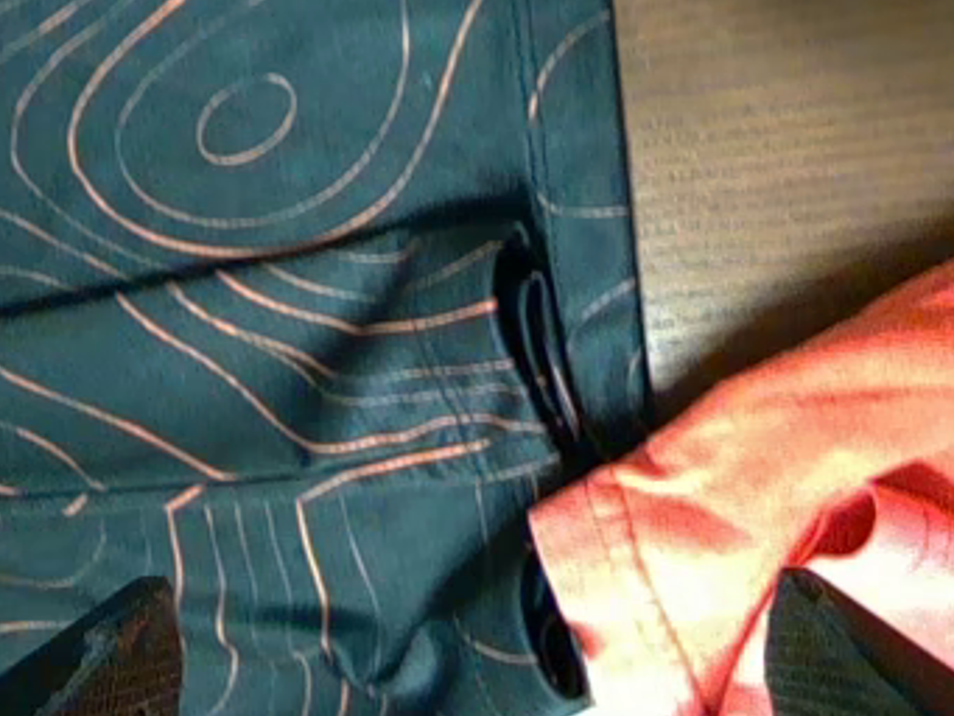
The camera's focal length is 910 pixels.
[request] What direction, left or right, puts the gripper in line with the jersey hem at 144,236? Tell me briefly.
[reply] Left!
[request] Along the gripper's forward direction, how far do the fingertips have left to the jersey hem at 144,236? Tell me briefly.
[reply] 0.13 meters more.
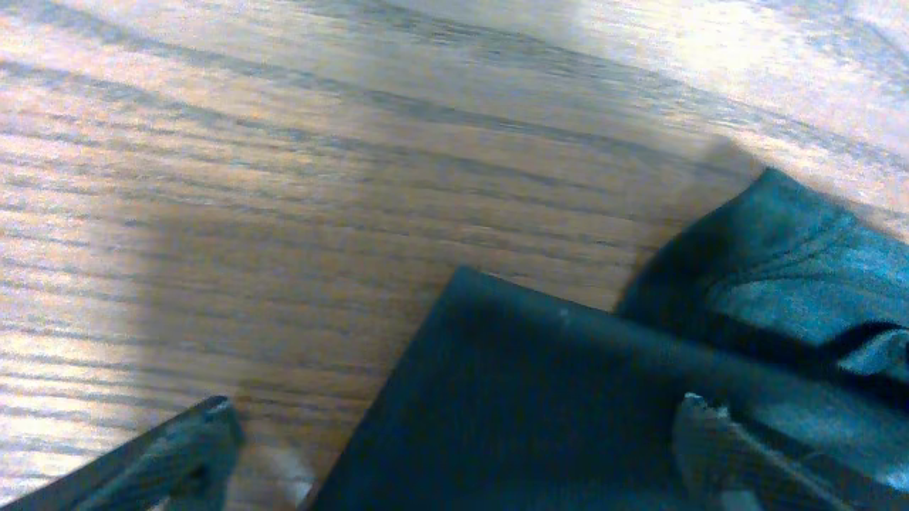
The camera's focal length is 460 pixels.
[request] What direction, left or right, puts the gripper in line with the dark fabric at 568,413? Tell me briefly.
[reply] Right!
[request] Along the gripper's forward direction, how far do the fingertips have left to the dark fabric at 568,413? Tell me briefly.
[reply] 0.01 meters more.
